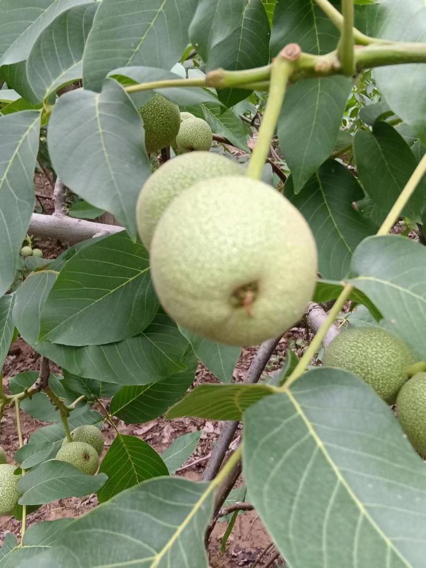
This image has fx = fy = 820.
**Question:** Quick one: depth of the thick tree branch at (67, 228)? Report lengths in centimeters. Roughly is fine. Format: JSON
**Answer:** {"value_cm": 77}

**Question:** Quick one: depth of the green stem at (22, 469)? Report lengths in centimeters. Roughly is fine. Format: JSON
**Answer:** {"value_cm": 72}

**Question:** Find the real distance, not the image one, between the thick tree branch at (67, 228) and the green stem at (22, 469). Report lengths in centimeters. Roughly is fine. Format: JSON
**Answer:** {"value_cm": 23}

